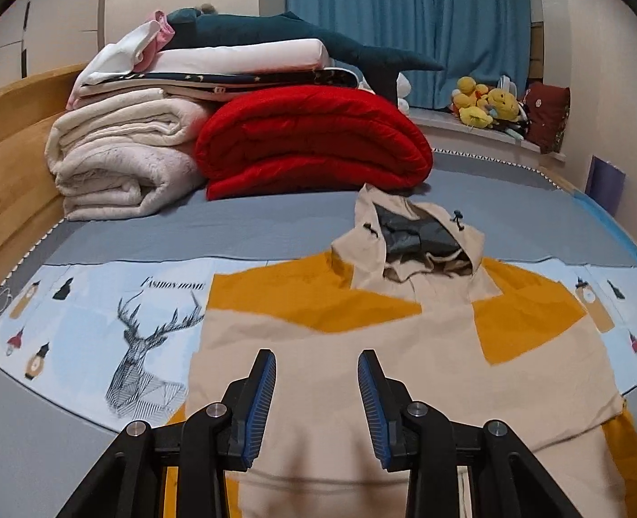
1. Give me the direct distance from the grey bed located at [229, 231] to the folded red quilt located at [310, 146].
Straight line: 26.1cm.
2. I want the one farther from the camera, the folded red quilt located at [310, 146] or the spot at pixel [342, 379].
The folded red quilt located at [310, 146] is the farther one.
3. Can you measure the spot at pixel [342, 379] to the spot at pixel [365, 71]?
Close to 82.5cm.
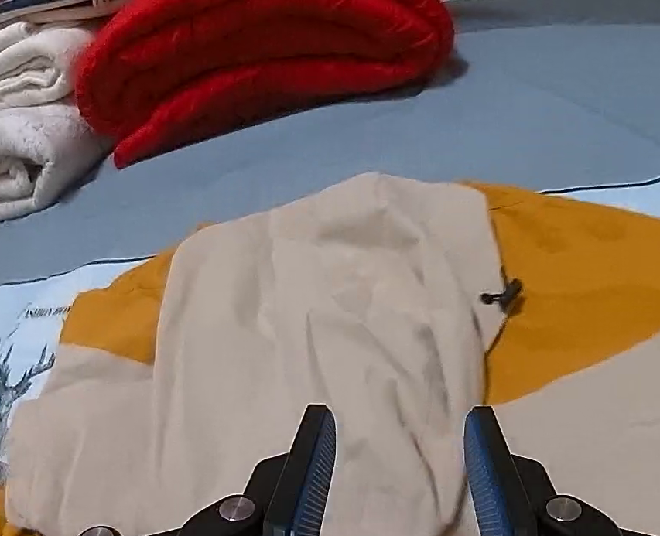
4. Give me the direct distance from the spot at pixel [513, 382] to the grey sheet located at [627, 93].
Straight line: 45.6cm.
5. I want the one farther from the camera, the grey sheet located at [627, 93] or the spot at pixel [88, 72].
The spot at pixel [88, 72] is the farther one.
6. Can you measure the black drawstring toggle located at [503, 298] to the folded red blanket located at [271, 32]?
Close to 47.5cm.
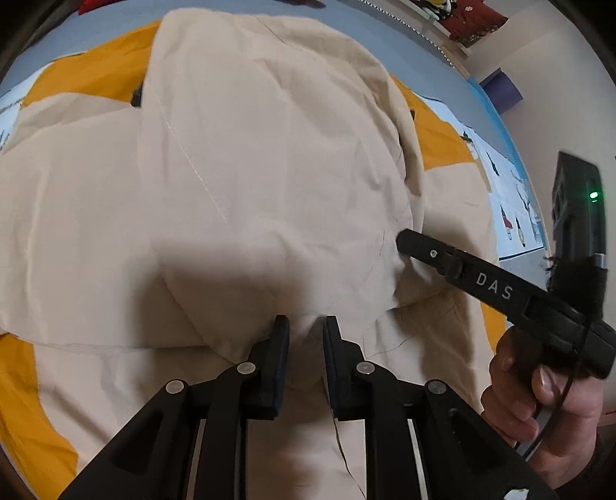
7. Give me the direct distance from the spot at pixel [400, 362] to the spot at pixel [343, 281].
Straight line: 9.0cm.
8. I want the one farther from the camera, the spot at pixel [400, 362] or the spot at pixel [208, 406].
The spot at pixel [400, 362] is the farther one.
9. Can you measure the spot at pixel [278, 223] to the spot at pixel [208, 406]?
Close to 10.0cm.
